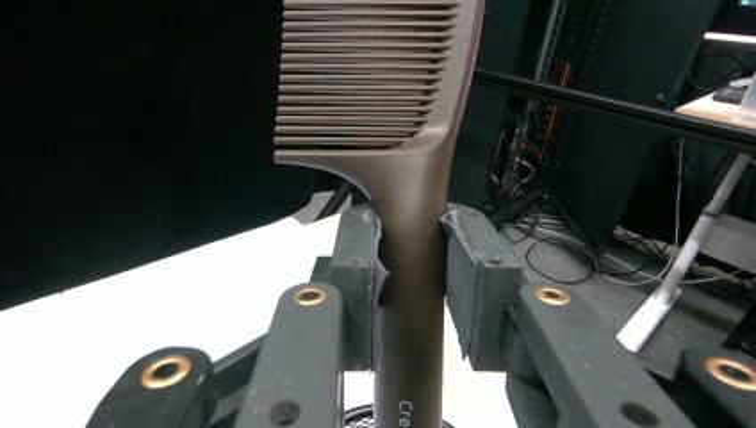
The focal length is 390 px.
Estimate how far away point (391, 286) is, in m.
0.098
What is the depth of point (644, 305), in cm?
131.5
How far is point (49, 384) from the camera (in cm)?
27.9
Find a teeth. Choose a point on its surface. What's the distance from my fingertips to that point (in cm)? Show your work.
Where the fingertips would meet: pixel (408, 236), depth ≈ 11.2 cm
Teeth: pixel (362, 57), depth ≈ 9.4 cm
Ahead = object depth - fingertip depth = 9.4 - 11.2 = -1.8 cm
Right of the fingertips ≈ -1.2 cm
Down from the fingertips ≈ -4.4 cm
Straight-line distance = √(ahead² + right² + down²) = √((-1.8)² + (-1.2)² + (-4.4)²) = 4.9 cm
